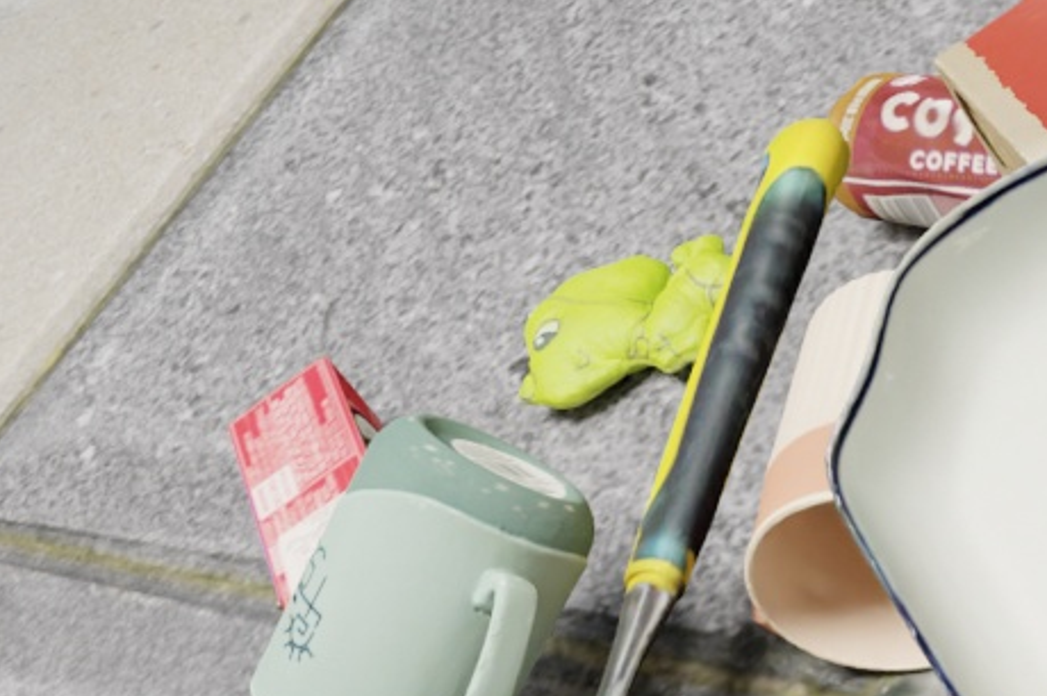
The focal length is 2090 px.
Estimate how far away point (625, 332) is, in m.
0.84
